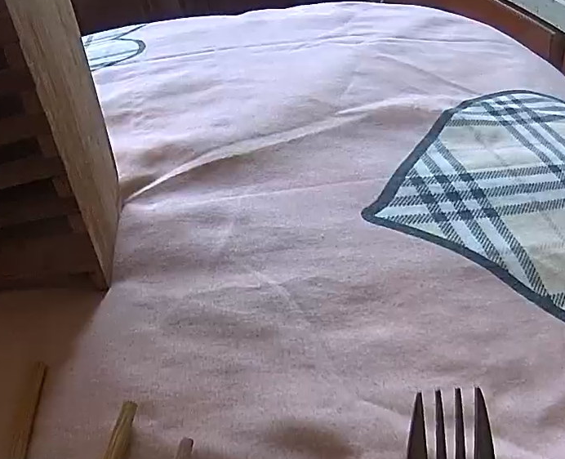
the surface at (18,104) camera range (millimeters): 130
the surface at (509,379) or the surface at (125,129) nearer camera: surface at (509,379)
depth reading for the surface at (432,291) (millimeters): 170
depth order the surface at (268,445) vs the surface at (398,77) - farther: surface at (398,77)
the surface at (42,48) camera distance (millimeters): 135
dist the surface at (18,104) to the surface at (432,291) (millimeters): 145
